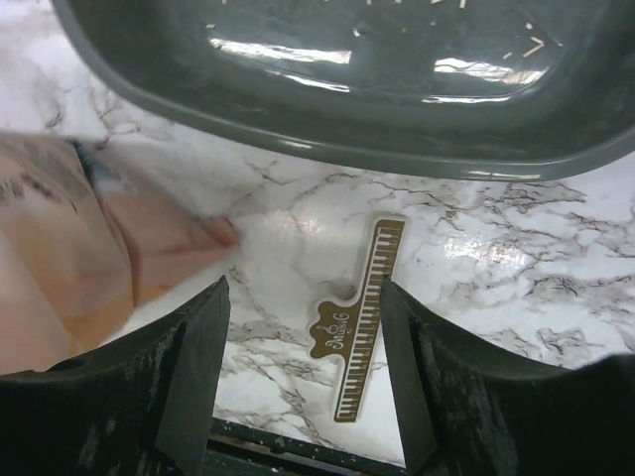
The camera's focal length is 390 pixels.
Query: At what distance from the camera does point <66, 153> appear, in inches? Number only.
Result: 8.6
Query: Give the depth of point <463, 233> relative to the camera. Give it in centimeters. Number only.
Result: 21.9
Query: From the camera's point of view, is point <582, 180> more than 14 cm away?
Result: Yep
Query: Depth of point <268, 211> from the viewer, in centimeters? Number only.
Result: 23.8
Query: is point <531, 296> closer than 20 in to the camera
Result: Yep
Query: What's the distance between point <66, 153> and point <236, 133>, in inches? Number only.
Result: 4.6
